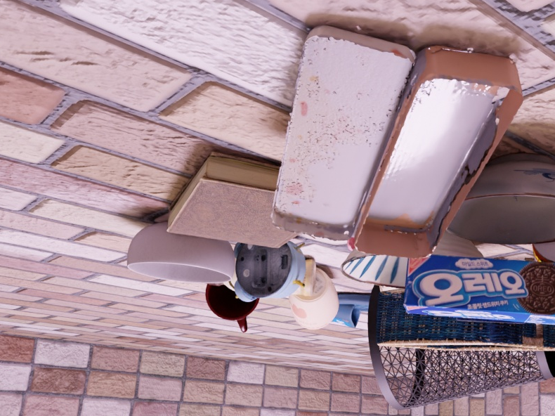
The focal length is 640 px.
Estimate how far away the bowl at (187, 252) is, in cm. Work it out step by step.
Edge pixels: (129, 244), (235, 268)
Physical size ≈ 14.1 cm
Apparent size = √((235 − 129)² + (268 − 244)²) = 109 px
Depth = focal length × physical size ÷ apparent size = 640 × 14.1 ÷ 109 = 82.8 cm
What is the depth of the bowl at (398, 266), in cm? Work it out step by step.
Edge pixels: (345, 275), (477, 248)
Physical size ≈ 15.8 cm
Apparent size = √((477 − 345)² + (275 − 248)²) = 135 px
Depth = focal length × physical size ÷ apparent size = 640 × 15.8 ÷ 135 = 74.9 cm
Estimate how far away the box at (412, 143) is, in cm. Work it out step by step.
Edge pixels: (296, 77), (513, 119)
Physical size ≈ 16.8 cm
Apparent size = √((513 − 296)² + (119 − 77)²) = 221 px
Depth = focal length × physical size ÷ apparent size = 640 × 16.8 ÷ 221 = 48.7 cm
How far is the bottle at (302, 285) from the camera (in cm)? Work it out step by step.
Edge pixels: (225, 286), (315, 260)
Physical size ≈ 14.4 cm
Apparent size = √((315 − 225)² + (286 − 260)²) = 94 px
Depth = focal length × physical size ÷ apparent size = 640 × 14.4 ÷ 94 = 98.0 cm
